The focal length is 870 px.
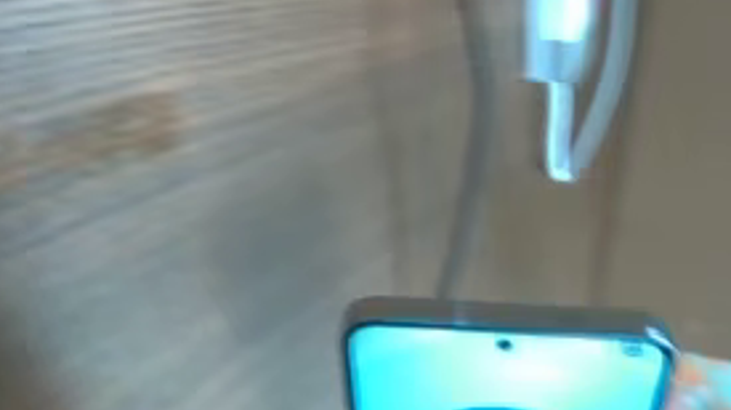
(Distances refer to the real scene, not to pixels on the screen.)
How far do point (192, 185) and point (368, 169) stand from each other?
110 mm

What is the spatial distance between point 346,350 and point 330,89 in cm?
12.1

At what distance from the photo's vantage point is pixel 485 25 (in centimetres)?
41.4

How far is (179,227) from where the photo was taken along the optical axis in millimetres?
226

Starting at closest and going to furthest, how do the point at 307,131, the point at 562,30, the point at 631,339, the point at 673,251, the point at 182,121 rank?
the point at 631,339 → the point at 182,121 → the point at 307,131 → the point at 562,30 → the point at 673,251

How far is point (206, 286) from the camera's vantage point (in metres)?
0.243

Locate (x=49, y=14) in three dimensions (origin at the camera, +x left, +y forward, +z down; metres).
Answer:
(0.063, 0.173, -0.038)

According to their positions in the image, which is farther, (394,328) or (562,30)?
(562,30)

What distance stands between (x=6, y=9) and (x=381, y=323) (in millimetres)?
96

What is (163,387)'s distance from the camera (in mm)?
234

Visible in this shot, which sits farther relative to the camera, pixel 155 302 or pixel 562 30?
pixel 562 30

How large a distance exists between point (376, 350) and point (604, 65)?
569mm

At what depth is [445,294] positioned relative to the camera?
444 mm

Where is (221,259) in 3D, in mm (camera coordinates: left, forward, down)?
(41, 248, 16)

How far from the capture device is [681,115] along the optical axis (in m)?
0.881

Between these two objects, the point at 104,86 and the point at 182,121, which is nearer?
the point at 104,86

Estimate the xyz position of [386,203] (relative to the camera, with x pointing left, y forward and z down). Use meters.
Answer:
(-0.009, 0.349, 0.000)

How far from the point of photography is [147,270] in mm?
218

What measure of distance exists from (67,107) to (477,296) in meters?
0.354

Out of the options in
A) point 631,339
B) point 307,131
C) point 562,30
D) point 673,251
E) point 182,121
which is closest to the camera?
point 631,339

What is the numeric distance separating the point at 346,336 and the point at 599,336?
0.173 feet

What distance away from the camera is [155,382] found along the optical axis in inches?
9.04

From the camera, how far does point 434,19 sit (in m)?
0.357
